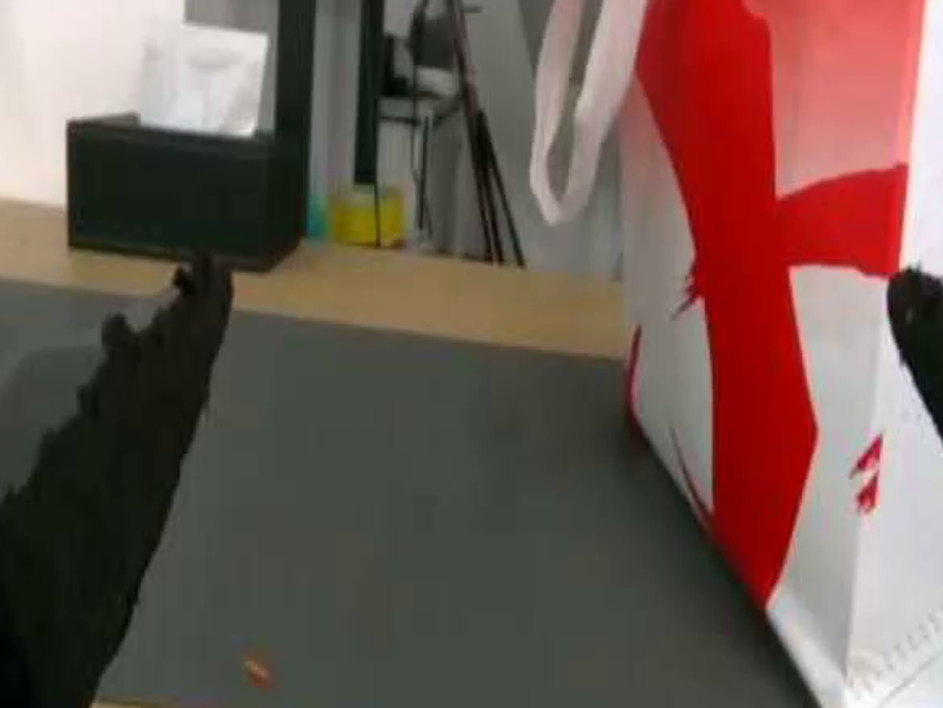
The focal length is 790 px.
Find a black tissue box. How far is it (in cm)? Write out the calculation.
Location: (159, 193)
Endpoints: (69, 177), (305, 207)
Size in the image = sqrt((305 - 69)^2 + (207 - 177)^2) = 238 px
True size ≈ 22.9 cm
Distance from the camera = focal length * true size / size in the image = 790 * 22.9 / 238 = 76.0 cm
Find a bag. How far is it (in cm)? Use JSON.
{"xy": [937, 7], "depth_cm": 26.4}
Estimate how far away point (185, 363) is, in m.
0.101
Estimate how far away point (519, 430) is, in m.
0.507
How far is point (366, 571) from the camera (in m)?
0.355
